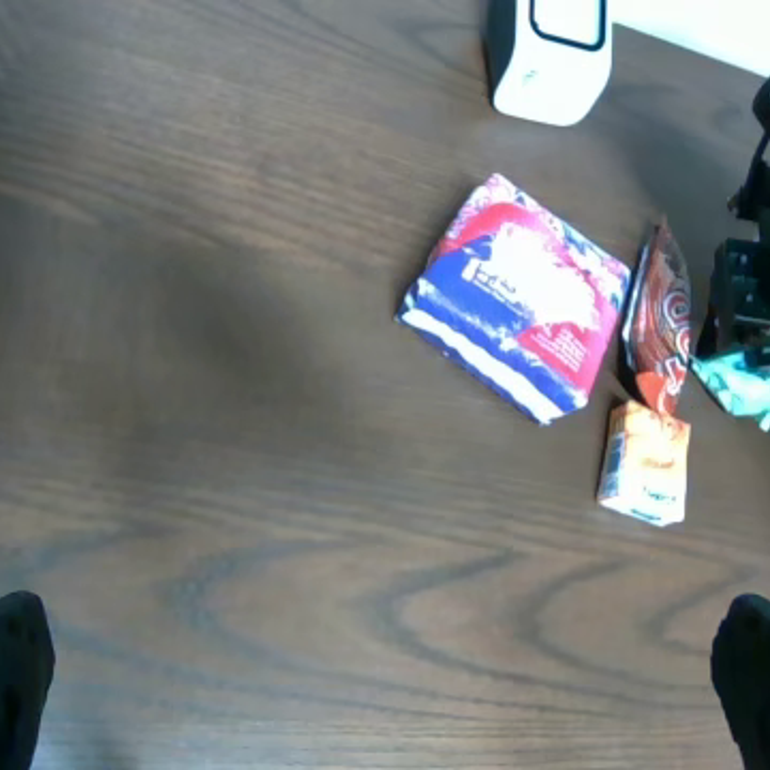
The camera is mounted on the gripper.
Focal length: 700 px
Distance the end effector must still advance to draw even with the purple-and-red packet? Tell me briefly. Answer: 37.4 cm in the pointing direction.
What lateral offset do the fingertips have to make up to be aligned with the purple-and-red packet? Tell me briefly. Answer: Probably 9.1 cm to the right.
